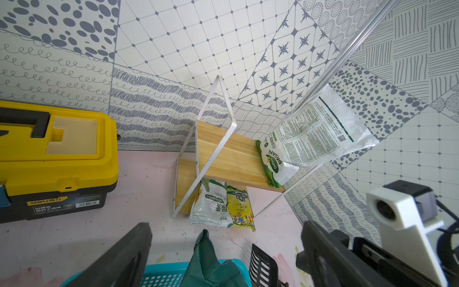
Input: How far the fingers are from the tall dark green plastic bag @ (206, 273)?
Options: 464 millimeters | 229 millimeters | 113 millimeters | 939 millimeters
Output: 113 millimeters
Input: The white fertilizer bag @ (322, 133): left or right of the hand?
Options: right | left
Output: right
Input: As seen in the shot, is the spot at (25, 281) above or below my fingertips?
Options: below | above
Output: below
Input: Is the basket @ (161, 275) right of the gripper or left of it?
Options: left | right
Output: left
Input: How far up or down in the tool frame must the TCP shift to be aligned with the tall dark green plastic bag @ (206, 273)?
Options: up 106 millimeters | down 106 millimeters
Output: down 106 millimeters
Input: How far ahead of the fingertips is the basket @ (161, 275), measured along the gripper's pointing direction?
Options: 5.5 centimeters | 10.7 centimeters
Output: 10.7 centimeters
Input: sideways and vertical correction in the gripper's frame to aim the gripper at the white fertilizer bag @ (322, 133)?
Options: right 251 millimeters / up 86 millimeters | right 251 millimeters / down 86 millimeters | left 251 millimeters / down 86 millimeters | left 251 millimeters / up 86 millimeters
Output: right 251 millimeters / down 86 millimeters
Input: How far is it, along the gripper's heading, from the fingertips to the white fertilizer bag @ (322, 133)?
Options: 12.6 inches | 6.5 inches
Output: 12.6 inches
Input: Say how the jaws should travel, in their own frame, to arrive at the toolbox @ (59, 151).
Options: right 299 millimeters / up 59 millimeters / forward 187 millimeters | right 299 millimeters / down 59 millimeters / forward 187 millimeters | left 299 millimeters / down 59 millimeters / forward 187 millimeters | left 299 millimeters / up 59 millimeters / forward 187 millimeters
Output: left 299 millimeters / down 59 millimeters / forward 187 millimeters
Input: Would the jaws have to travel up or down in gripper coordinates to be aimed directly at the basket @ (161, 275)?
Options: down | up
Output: down
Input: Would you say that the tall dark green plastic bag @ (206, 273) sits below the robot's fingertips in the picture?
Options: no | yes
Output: yes
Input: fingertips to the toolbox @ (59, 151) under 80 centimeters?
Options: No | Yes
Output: Yes
